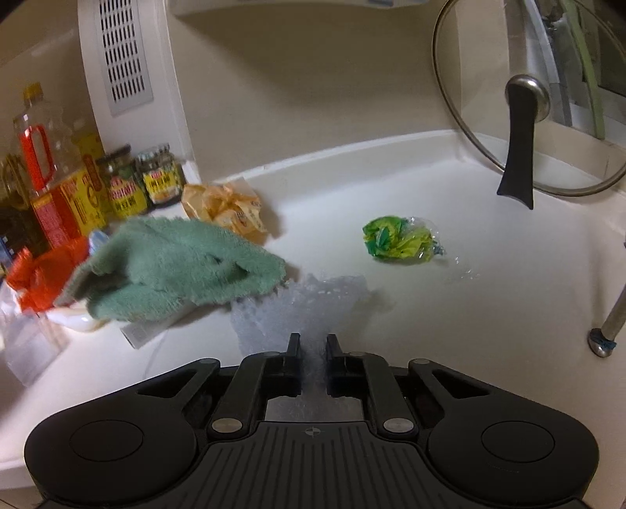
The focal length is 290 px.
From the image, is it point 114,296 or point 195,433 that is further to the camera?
point 114,296

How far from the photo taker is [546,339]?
0.524ft

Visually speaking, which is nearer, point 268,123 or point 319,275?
point 319,275

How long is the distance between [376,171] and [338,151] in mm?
70

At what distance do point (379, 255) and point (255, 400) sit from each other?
202 mm

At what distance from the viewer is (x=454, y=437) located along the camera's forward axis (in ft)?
0.162

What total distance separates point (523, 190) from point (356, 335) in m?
0.315

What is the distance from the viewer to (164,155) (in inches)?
15.92

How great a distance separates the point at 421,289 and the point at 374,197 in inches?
7.04

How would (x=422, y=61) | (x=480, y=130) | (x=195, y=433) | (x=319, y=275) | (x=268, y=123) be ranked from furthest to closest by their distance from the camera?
(x=480, y=130)
(x=422, y=61)
(x=268, y=123)
(x=319, y=275)
(x=195, y=433)

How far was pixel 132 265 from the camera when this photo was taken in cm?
19.5

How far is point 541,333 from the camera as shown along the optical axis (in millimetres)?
164

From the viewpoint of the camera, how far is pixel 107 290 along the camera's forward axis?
0.620 feet

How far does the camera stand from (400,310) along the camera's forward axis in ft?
0.683

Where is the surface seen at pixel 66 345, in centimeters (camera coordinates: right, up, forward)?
(-24.5, -7.5, 21.0)

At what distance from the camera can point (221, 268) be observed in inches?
8.37

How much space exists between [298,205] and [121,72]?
403 millimetres

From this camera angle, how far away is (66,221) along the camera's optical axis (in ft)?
1.024

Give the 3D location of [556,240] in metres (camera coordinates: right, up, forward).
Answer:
(0.283, 0.035, 0.249)

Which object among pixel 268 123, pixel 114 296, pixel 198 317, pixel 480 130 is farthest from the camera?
pixel 480 130

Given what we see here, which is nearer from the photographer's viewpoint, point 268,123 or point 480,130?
point 268,123

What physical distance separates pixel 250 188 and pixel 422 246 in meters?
0.183

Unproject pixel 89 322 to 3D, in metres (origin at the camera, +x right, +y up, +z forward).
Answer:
(-0.214, -0.050, 0.221)
